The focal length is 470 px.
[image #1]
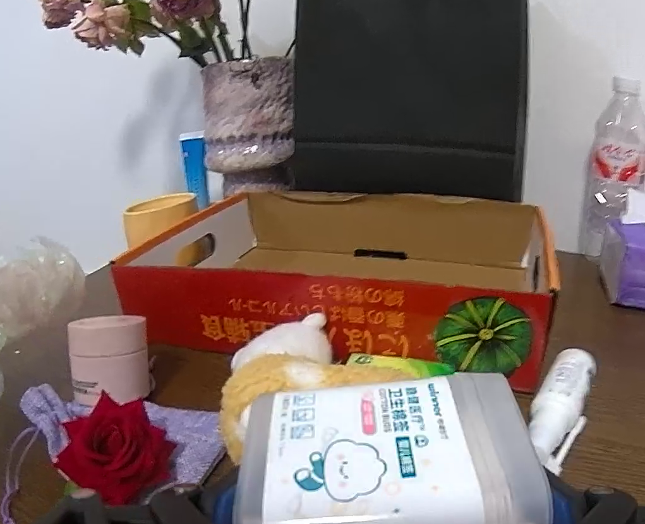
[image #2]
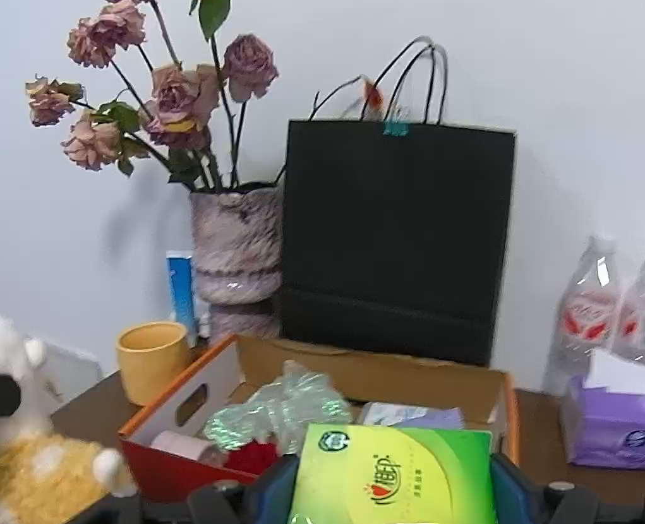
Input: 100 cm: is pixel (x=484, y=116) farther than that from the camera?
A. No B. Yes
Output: A
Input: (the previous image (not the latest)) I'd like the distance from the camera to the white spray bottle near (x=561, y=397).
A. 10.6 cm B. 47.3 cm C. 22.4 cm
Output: C
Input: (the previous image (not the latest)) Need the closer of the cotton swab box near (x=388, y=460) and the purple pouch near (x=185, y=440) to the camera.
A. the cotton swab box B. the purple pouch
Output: A
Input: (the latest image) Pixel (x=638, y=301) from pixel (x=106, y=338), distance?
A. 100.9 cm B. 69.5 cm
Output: A
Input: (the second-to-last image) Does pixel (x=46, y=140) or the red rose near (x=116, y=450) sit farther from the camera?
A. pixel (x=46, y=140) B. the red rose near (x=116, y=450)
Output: A
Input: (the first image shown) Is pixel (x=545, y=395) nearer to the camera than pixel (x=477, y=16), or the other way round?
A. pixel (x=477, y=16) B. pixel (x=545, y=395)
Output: B
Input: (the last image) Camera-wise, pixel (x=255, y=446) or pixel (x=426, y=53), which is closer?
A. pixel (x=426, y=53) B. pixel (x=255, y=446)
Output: B
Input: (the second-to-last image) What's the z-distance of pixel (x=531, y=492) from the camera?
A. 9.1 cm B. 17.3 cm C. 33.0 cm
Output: A
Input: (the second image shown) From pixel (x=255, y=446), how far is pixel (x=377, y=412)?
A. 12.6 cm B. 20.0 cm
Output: A
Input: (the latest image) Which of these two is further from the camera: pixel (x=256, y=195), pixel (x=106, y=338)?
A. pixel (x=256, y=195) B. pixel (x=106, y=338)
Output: B
